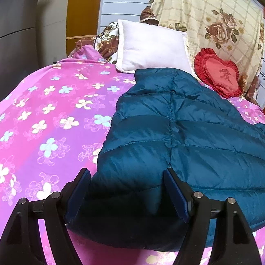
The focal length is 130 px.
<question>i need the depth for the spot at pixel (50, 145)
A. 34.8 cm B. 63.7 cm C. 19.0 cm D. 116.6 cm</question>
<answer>C. 19.0 cm</answer>
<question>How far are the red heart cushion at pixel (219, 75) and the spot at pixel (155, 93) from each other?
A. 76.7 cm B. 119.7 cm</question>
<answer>A. 76.7 cm</answer>
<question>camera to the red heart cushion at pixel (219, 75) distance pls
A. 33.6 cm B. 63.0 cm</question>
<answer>B. 63.0 cm</answer>
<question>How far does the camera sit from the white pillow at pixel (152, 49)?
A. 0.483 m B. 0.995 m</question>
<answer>A. 0.483 m</answer>
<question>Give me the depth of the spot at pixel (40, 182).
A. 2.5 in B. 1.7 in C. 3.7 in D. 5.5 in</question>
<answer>D. 5.5 in</answer>
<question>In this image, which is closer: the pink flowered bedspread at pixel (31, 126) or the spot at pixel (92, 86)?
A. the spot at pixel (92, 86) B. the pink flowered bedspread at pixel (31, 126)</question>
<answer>B. the pink flowered bedspread at pixel (31, 126)</answer>
